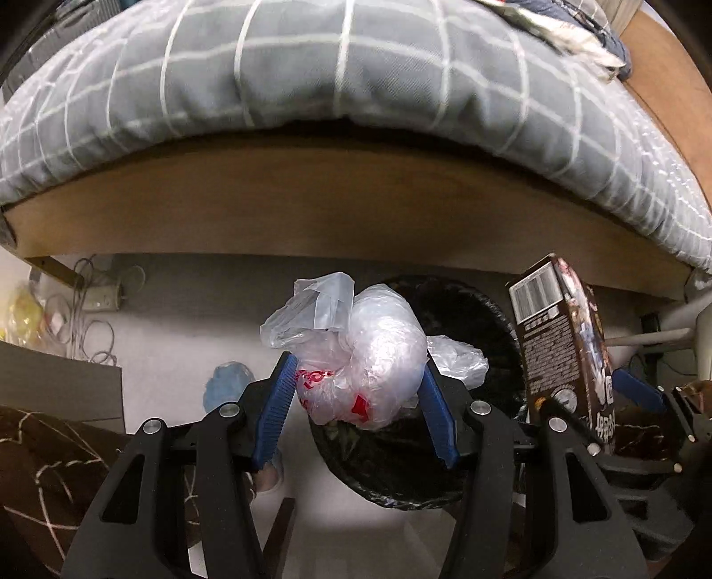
Measure the grey checked quilt located at 356,67 to the wooden side board located at 356,200, straight line. Roughly is fine. Tell me briefly.
Approximately 0.13 m.
Find the depth of the blue slipper located at 227,382. Roughly is fine. Tell me briefly.
Close to 0.45 m.
0.06 m — is the cookie box located at 560,348 closer than that to the camera?
nope
Tell me if the grey checked quilt located at 356,67 is farther away than the black bag located at 471,321.
nope
What is the distance between the black bag located at 471,321 and the cookie box located at 560,348, measured point to point? Roughly is fine. Tell me briefly.
About 0.23 m apart.
Which is farther out, point 182,280 or the wooden side board located at 356,200? Tell me briefly.
Point 182,280 is further away.
